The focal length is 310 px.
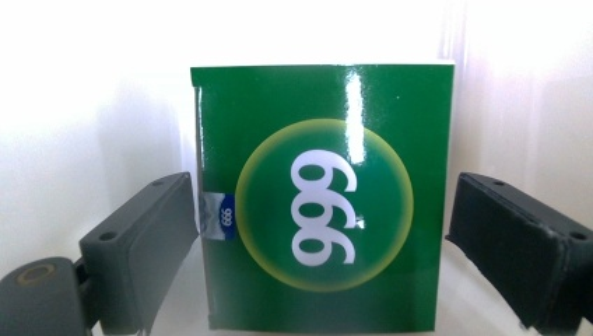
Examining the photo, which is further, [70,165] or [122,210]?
[70,165]

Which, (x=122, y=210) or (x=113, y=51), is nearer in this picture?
(x=122, y=210)

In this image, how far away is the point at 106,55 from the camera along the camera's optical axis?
166 mm

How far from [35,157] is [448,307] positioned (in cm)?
26.1

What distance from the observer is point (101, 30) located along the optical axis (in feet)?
0.54

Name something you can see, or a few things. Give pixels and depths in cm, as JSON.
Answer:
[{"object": "box", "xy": [322, 140], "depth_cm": 8.8}]

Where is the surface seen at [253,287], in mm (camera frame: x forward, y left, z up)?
(98, 14, -39)

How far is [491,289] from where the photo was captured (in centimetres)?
17.4

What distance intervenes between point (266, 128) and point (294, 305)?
0.06m

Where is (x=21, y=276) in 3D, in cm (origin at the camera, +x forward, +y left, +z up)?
(5.8, 5.3, -2.1)

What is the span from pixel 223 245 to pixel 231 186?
0.02m

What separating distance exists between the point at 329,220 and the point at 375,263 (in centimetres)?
2.0

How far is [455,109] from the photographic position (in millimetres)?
155

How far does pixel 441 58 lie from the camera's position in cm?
15.2

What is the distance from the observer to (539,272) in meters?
0.07

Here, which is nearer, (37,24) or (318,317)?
(318,317)

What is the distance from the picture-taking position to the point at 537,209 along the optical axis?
0.07 metres

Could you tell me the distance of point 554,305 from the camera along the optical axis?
0.208 feet
